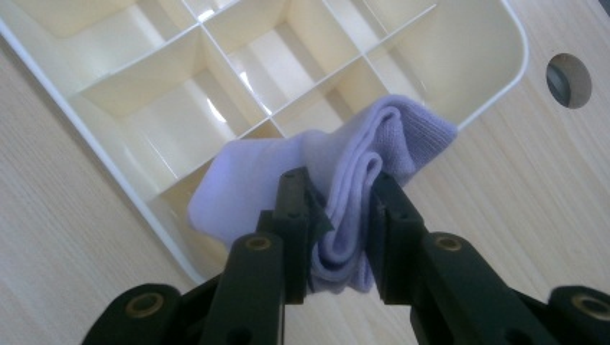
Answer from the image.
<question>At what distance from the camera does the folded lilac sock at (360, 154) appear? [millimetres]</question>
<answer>88 mm</answer>
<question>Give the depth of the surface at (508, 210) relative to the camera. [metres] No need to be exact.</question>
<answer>0.23 m</answer>
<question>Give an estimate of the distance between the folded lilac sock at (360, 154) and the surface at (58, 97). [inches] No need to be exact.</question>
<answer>4 in</answer>
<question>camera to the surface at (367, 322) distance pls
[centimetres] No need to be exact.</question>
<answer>20 cm</answer>
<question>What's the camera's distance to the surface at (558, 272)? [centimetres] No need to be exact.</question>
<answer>24 cm</answer>
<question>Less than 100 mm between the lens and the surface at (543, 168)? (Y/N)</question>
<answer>N</answer>
